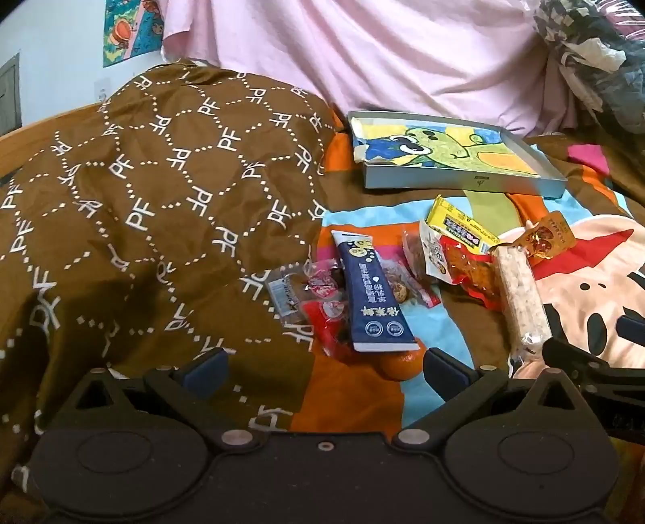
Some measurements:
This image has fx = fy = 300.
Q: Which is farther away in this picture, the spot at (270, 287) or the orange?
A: The spot at (270, 287)
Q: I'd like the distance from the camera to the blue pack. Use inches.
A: 9.1 inches
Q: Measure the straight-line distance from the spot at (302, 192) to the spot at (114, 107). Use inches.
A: 11.7 inches
